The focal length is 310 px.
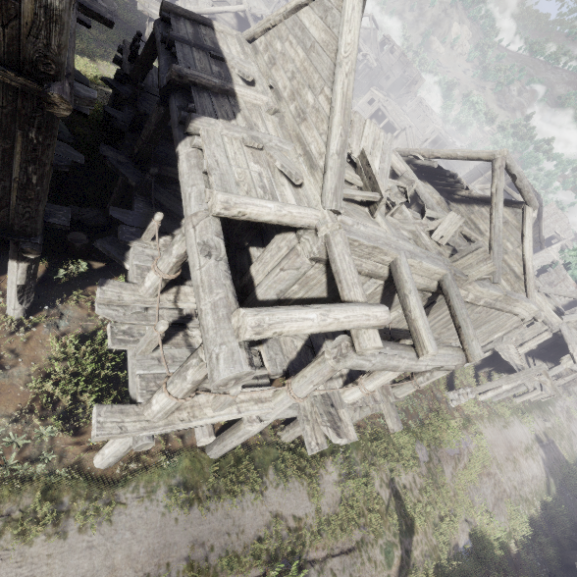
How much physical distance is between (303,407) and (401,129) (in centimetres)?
4652

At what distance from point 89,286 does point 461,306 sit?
9855 mm

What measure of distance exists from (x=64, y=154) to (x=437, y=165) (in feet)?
48.1

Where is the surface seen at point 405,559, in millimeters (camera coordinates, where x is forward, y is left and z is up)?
(9451, -3557, -8215)

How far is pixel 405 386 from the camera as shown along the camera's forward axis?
9032mm

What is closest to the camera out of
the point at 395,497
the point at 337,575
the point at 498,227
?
the point at 337,575

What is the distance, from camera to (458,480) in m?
13.2

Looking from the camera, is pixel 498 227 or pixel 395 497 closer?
pixel 395 497

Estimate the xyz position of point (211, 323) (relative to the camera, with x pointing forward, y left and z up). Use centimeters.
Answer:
(421, 103, -47)

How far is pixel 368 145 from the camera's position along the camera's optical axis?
361 inches

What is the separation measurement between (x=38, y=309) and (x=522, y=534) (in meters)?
20.7

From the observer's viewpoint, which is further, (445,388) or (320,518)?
(445,388)

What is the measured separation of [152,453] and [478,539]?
42.4ft

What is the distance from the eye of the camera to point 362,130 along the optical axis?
9.36m

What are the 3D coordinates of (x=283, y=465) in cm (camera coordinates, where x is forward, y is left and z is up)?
(856, 14, -483)

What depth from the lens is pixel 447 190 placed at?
18488 mm

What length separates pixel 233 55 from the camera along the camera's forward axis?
910 cm

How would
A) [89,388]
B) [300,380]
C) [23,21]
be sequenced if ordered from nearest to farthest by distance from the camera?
[23,21] → [300,380] → [89,388]

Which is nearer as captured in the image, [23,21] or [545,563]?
[23,21]

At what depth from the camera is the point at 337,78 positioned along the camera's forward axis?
21.2 feet

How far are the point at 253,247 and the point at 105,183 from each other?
5.61 m

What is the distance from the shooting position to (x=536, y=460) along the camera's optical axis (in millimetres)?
19605

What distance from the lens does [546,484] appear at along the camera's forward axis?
1879cm
